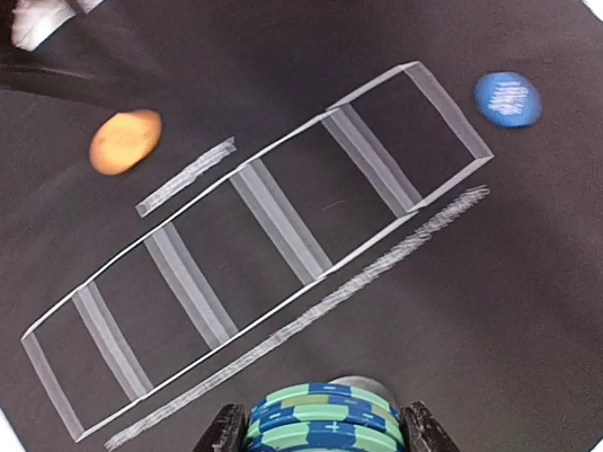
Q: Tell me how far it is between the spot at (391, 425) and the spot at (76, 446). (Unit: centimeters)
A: Approximately 28.7 centimeters.
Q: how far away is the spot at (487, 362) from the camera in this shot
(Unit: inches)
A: Close to 9.2 inches.
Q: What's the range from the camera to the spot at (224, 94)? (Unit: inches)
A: Estimated at 10.8 inches.
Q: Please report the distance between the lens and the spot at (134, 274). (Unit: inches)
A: The depth is 10.0 inches.
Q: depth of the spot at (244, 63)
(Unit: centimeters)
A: The camera is 27.8 centimeters from the spot at (244, 63).
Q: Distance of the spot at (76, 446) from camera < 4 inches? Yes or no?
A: No
